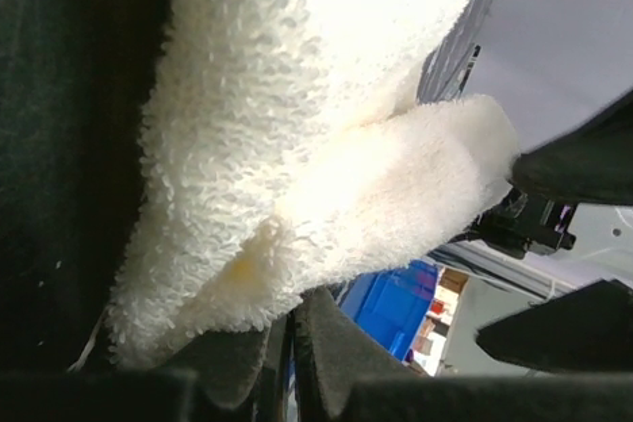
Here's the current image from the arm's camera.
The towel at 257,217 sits 0.062 m from the gripper's fingertips.
